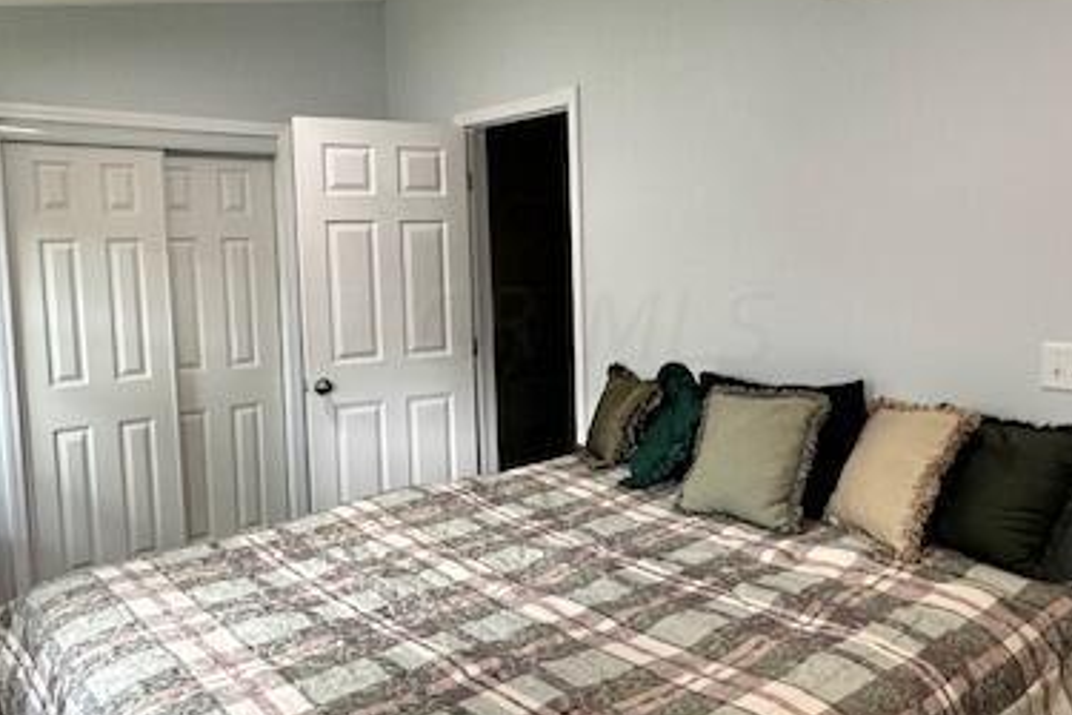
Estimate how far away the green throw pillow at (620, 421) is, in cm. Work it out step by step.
Edges: (633, 370), (599, 466)
True size ≈ 33.5 cm
Size in pixels = √((633 - 599)² + (466 - 370)²) = 102 px
Focal length ≈ 990 px
Distance = focal length · true size / size in pixels = 990 · 33.5 / 102 = 325.1 cm
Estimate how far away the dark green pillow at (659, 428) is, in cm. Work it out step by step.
Edges: (684, 364), (639, 490)
True size ≈ 40.8 cm
Size in pixels = √((684 - 639)² + (490 - 364)²) = 134 px
Distance = focal length · true size / size in pixels = 990 · 40.8 / 134 = 301.4 cm
